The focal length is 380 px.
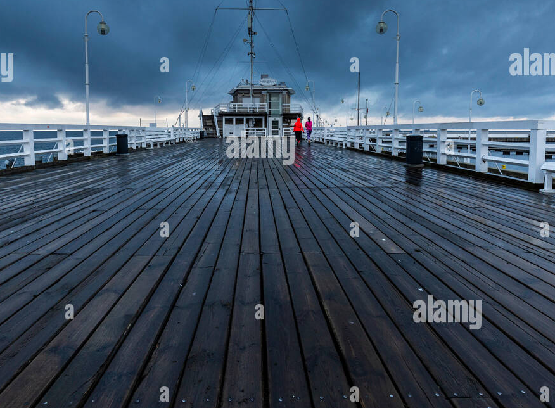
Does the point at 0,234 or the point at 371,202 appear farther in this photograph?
the point at 371,202

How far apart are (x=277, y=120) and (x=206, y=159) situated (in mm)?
24756

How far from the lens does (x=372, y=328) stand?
2224 mm

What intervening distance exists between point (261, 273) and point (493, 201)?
15.5ft

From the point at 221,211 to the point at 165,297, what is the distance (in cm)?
269

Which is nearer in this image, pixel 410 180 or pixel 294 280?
pixel 294 280

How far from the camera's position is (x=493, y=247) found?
12.4 feet

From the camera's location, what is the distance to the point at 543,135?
7.04 metres

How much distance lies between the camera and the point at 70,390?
1641 mm

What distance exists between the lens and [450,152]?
1036 centimetres

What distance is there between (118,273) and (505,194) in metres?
6.49

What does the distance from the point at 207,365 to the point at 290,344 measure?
449 mm

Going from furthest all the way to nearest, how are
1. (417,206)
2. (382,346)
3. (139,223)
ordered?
(417,206), (139,223), (382,346)

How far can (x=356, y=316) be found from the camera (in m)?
2.35

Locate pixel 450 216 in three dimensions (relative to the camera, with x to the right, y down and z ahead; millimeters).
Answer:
(2227, 154, 5056)

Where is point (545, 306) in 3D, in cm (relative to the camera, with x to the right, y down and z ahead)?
(170, 64, 255)

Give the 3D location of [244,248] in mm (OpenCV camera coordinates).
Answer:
(-318, 411, 3633)

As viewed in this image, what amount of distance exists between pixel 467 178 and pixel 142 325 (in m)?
8.53

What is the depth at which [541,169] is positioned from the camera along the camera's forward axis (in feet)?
23.6

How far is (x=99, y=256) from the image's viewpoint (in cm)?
332

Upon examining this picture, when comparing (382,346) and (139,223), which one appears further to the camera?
(139,223)

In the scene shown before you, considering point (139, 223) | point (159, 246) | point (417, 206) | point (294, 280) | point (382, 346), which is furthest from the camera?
point (417, 206)

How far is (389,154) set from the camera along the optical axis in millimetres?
15303
